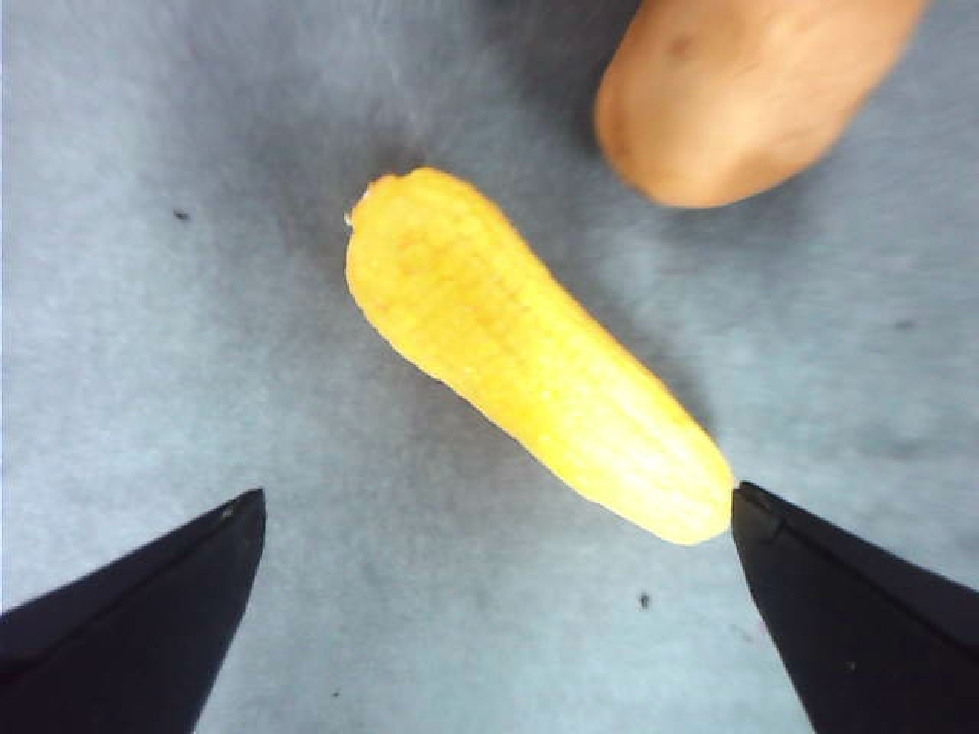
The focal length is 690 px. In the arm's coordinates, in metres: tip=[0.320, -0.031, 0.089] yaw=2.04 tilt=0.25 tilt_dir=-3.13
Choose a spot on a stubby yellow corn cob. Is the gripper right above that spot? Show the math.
Stubby yellow corn cob: at (528, 350)
Spot straight below the gripper: (472, 423)
Error right in the picture ≈ 0.012 m
Error up in the picture ≈ 0.025 m
Picture right, in the arm's axes = (cos(yaw), sin(yaw)) = (cos(2.04), sin(2.04)) = (-0.452, 0.892)
Picture up, in the arm's axes = (-sin(yaw), cos(yaw)) = (-0.892, -0.452)
Move = error right · picture right + error up · picture up = 0.012 · (-0.452, 0.892) + 0.025 · (-0.892, -0.452) = (-0.028, -0.001) m
Goal = tip + move = (0.320, -0.031) + (-0.028, -0.001) = (0.292, -0.032) m
Length of the move = √((-0.028)² + (-0.001)²) = 0.028 m
Lined up (within 0.02 m)? 0.028 ≥ 0.02, so no
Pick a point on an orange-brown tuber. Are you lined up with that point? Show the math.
Orange-brown tuber: at (742, 90)
Spot straight below the gripper: (472, 423)
Error right in the picture ≈ 0.057 m
Error up in the picture ≈ 0.083 m
Picture right, in the arm's axes = (cos(yaw), sin(yaw)) = (cos(2.04), sin(2.04)) = (-0.452, 0.892)
Picture up, in the arm's axes = (-sin(yaw), cos(yaw)) = (-0.892, -0.452)
Move = error right · picture right + error up · picture up = 0.057 · (-0.452, 0.892) + 0.083 · (-0.892, -0.452) = (-0.100, 0.013) m
Goal = tip + move = (0.320, -0.031) + (-0.100, 0.013) = (0.220, -0.018) m
Length of the move = √((-0.100)² + 0.013²) = 0.101 m
Lined up (within 0.02 m)? 0.101 ≥ 0.02, so no
